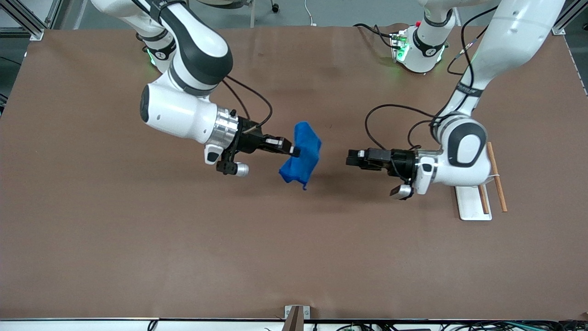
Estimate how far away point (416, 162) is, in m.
0.759
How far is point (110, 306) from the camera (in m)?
0.987
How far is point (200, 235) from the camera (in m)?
1.063
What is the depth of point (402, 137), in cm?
117.7
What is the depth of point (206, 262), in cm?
103.1
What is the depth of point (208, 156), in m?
0.659
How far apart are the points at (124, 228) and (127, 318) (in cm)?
29.8
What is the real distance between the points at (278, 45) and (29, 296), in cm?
131.2
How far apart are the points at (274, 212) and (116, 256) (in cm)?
56.6
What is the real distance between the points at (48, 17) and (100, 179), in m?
2.183
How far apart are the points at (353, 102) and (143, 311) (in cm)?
107.3
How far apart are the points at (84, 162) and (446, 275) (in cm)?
138.9
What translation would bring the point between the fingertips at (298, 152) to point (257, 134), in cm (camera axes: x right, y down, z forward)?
-9.3, -3.4, -10.7
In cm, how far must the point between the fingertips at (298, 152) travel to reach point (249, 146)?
15.2
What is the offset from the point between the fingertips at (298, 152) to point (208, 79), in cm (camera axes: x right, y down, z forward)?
-17.1, -12.8, -20.1
